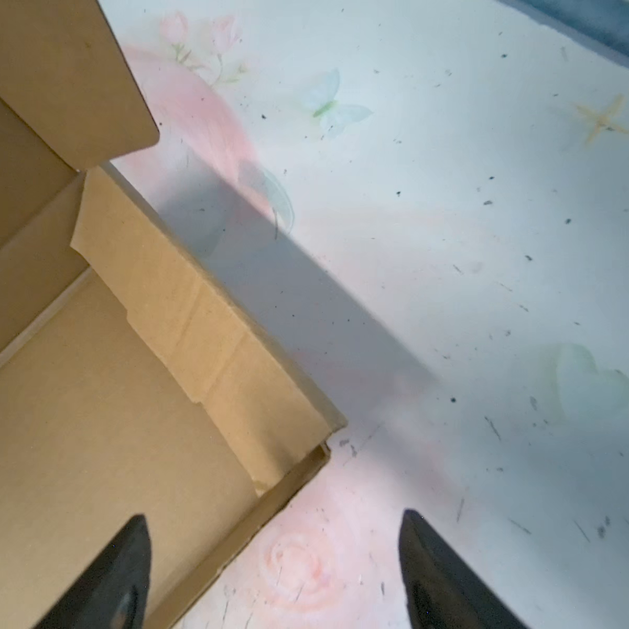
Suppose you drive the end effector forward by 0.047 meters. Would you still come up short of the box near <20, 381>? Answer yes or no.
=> yes
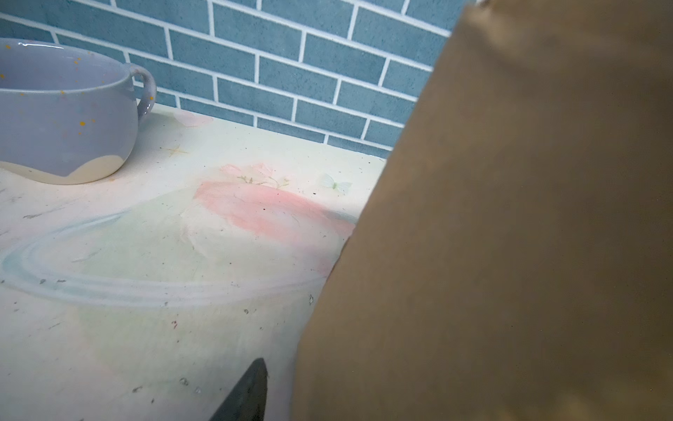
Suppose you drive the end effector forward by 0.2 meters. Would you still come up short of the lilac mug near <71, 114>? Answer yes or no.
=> no
